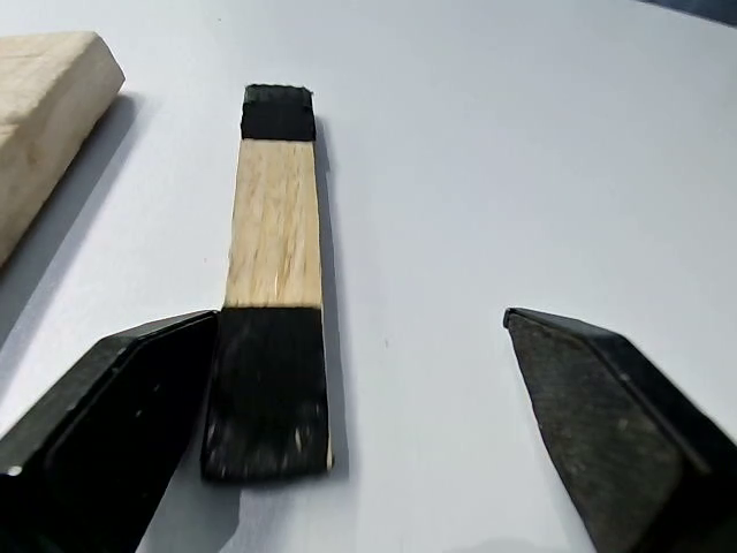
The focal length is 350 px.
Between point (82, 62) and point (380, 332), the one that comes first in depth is point (380, 332).
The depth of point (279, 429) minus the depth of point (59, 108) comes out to -4.4 centimeters.
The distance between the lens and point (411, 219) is 13.1 centimeters.
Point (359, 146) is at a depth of 15.2 centimeters.
